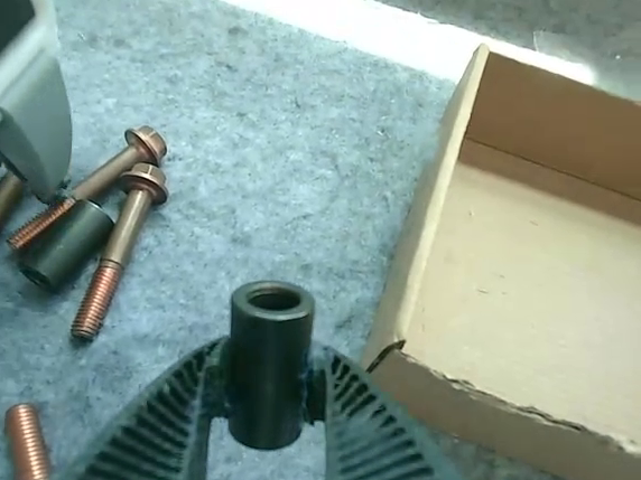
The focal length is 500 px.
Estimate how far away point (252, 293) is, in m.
0.114
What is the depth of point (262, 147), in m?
0.241
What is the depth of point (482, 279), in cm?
21.7
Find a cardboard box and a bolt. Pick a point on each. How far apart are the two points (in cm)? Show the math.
Cardboard box: pixel (504, 338), depth ≈ 20.4 cm
Bolt: pixel (144, 184), depth ≈ 20.6 cm
Gap across the image ≈ 15.9 cm
Depth gap = 20.6 - 20.4 = 0.2 cm
Total distance = sqrt(gap across the image^2 + depth gap^2) = sqrt(15.9^2 + 0.2^2) = 15.9 cm
